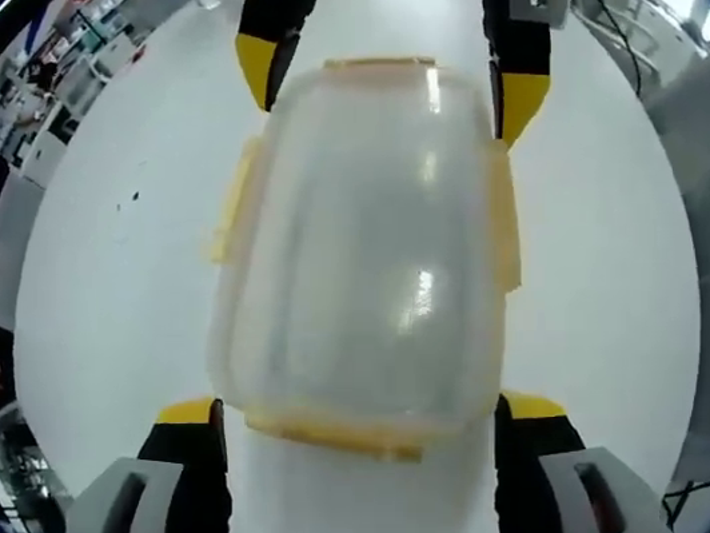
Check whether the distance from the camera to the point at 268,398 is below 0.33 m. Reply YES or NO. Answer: YES
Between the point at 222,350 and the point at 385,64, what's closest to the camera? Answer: The point at 222,350
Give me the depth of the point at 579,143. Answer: 0.17 m
